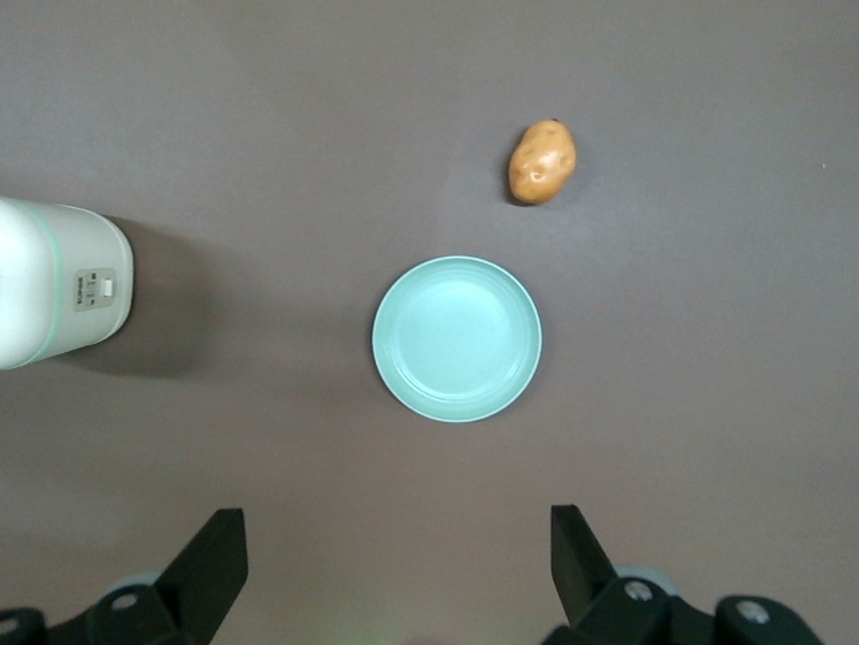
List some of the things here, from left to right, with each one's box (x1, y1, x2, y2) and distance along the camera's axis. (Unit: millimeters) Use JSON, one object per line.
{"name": "turquoise plate", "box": [372, 257, 542, 422], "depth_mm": 622}
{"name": "brown potato", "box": [509, 120, 577, 204], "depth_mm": 550}

